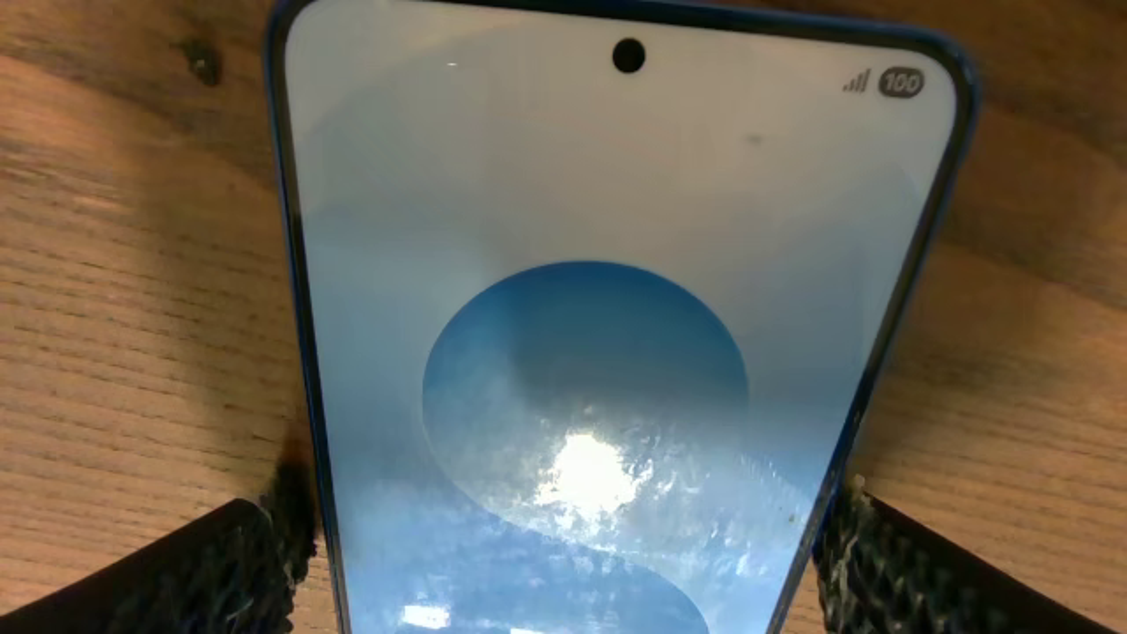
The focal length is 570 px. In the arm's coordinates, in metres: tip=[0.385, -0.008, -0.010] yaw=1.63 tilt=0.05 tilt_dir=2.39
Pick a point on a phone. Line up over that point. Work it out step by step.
Phone: pixel (617, 187)
Where the gripper would land: (562, 520)
Error right in the picture ≈ 0.005 m
Error up in the picture ≈ 0.057 m
Picture right, in the arm's axes = (cos(yaw), sin(yaw)) = (cos(1.63), sin(1.63)) = (-0.059, 0.998)
Picture up, in the arm's axes = (-sin(yaw), cos(yaw)) = (-0.998, -0.059)
Move = error right · picture right + error up · picture up = 0.005 · (-0.059, 0.998) + 0.057 · (-0.998, -0.059) = (-0.057, 0.002) m
Goal = tip + move = (0.385, -0.008) + (-0.057, 0.002) = (0.328, -0.006) m
Length of the move = √((-0.057)² + 0.002²) = 0.057 m
Already lined up (within 0.02 m)? 0.057 ≥ 0.02, so no
